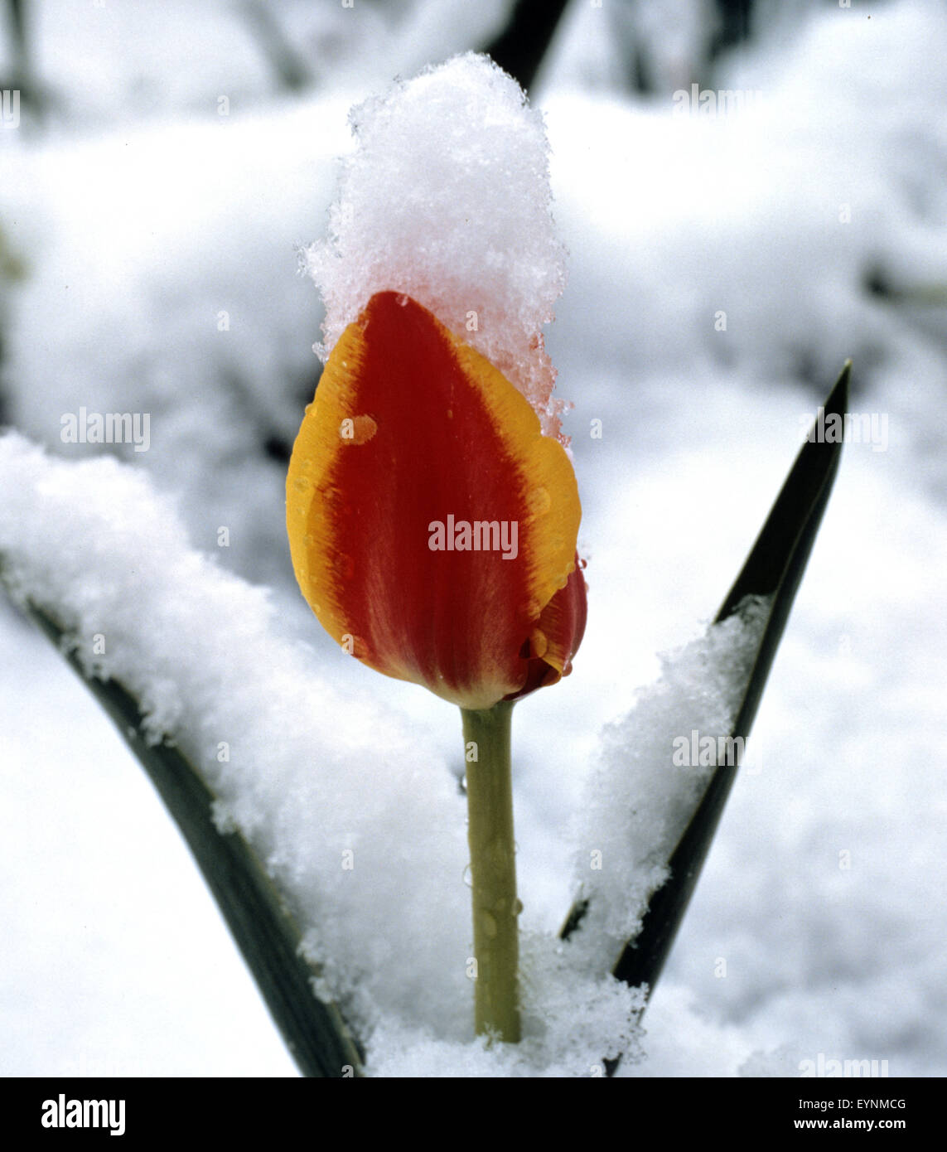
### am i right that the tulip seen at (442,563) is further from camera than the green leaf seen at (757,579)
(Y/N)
N

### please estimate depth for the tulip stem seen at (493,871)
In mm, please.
215 mm

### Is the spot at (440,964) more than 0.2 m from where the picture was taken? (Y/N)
Y

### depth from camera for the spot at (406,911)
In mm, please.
258 mm

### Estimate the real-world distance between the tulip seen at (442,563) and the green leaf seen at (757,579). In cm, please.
8.2 cm

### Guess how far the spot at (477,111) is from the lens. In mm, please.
191 mm

